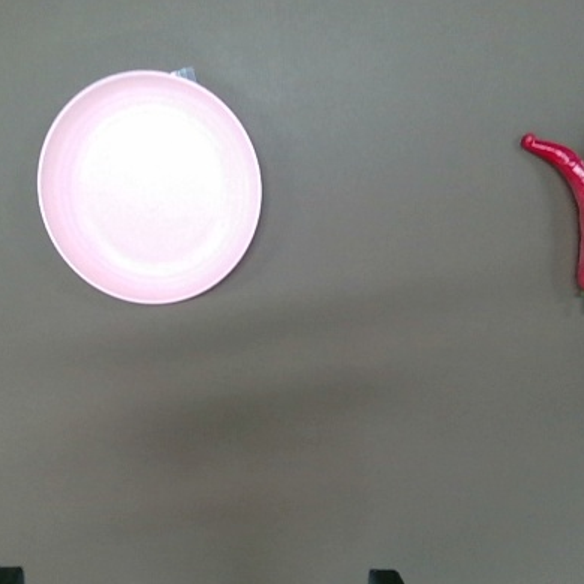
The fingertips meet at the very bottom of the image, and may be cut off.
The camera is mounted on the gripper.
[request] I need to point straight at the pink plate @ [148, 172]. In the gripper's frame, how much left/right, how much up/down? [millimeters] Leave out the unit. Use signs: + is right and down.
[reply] (-69, -202)
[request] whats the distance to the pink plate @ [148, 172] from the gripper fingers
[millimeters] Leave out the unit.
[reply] 436
